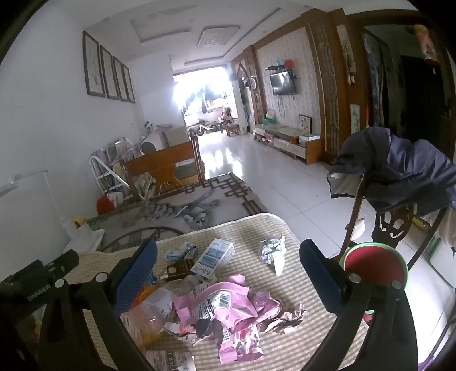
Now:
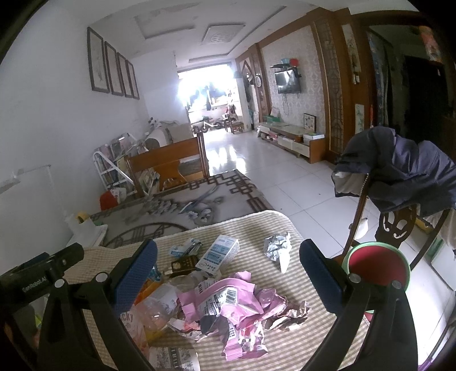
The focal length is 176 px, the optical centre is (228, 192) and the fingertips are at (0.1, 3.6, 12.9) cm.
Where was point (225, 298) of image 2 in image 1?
[218, 302]
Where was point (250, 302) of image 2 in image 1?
[245, 306]
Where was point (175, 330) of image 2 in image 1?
[171, 334]
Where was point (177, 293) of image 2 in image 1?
[172, 297]
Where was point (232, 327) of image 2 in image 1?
[226, 330]
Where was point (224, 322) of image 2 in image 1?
[218, 326]
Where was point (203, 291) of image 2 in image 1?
[197, 295]
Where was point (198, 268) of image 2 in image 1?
[193, 272]
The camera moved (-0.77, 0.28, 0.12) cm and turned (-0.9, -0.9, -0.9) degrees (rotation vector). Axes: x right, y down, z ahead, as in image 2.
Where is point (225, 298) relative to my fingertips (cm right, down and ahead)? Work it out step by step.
Match in image 1: (218, 302)
Lens distortion: too large to triangulate
Estimated depth ~ 20.6 cm
Right of the camera ~ -0.4 cm
Down from the camera ~ 14.4 cm
From the fingertips = (right, down, depth) - fingertips = (-0.4, 14.4, 20.6) - (0.1, 3.6, 12.9) = (-0.5, 10.8, 7.7) cm
If I closed now, would that point be between the fingertips? no
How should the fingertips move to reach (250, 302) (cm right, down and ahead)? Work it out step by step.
Match in image 1: (245, 306)
Lens distortion: too large to triangulate
Estimated depth ~ 22.0 cm
Right of the camera ~ 3.3 cm
Down from the camera ~ 16.3 cm
From the fingertips = (right, down, depth) - fingertips = (3.3, 16.3, 22.0) - (0.1, 3.6, 12.9) = (3.2, 12.7, 9.1) cm
If I closed now, would that point be between the fingertips? no
